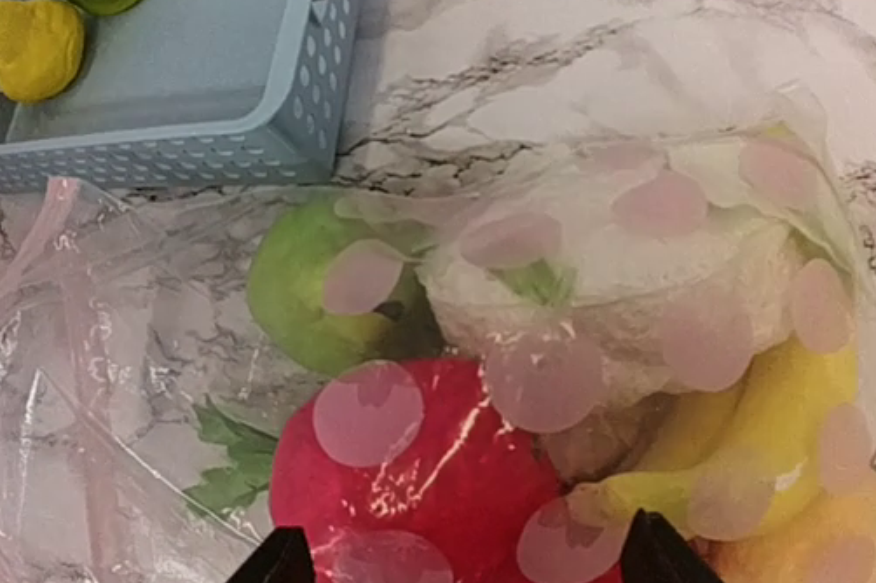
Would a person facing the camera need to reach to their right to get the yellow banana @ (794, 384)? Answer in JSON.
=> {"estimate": "no"}
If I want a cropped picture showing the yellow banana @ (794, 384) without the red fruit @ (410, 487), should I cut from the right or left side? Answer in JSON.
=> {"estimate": "left"}
